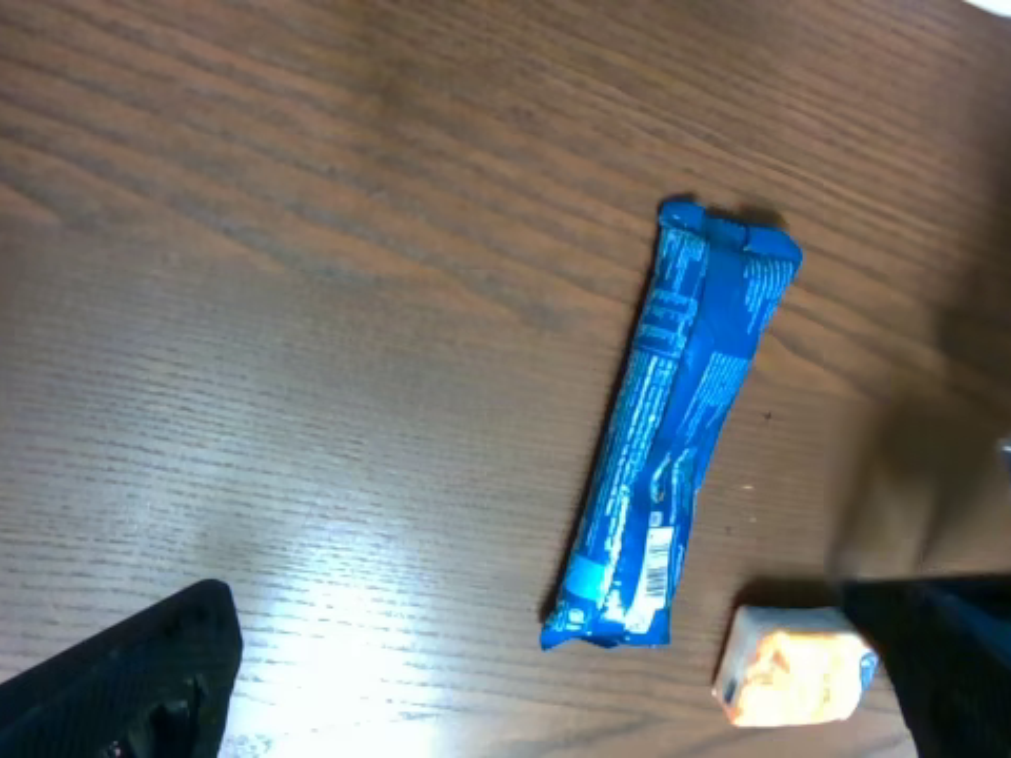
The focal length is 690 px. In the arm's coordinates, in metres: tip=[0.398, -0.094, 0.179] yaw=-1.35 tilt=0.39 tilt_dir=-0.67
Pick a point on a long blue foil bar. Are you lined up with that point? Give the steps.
Long blue foil bar: pixel (729, 262)
Where the gripper would land: (410, 369)
Gap right in the image ≈ 0.121 m
Gap up in the image ≈ 0.042 m
Image right, in the arm's axes = (cos(yaw), sin(yaw)) = (cos(-1.35), sin(-1.35)) = (0.219, -0.976)
Image up, in the arm's axes = (-sin(yaw), cos(yaw)) = (0.976, 0.219)
Move = gap right × image right + gap up × image up = 0.121 × (0.219, -0.976) + 0.042 × (0.976, 0.219) = (0.067, -0.109) m
Target = tip + move = (0.398, -0.094) + (0.067, -0.109) = (0.465, -0.203) m
Distance to move = √(0.067² + (-0.109)²) = 0.128 m
Lined up (within 0.02 m)? 0.128 ≥ 0.02, so no
